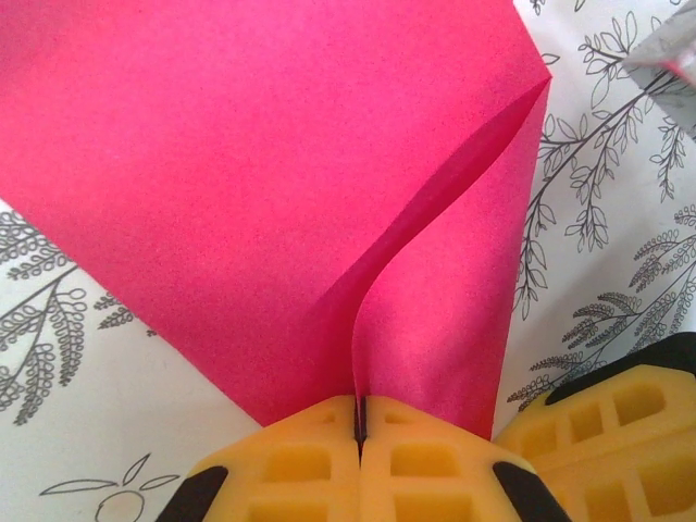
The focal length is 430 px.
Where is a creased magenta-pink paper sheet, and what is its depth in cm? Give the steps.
Location: (294, 179)
Edges: (27, 218), (523, 218)
Size in the image = 523 - 27 = 496 px
Actual size: about 9.9 cm
Depth = focal length * actual size / size in the image = 430 * 9.9 / 496 = 8.6 cm
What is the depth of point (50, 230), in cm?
7.0
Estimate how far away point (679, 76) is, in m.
0.11
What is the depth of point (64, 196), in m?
0.07
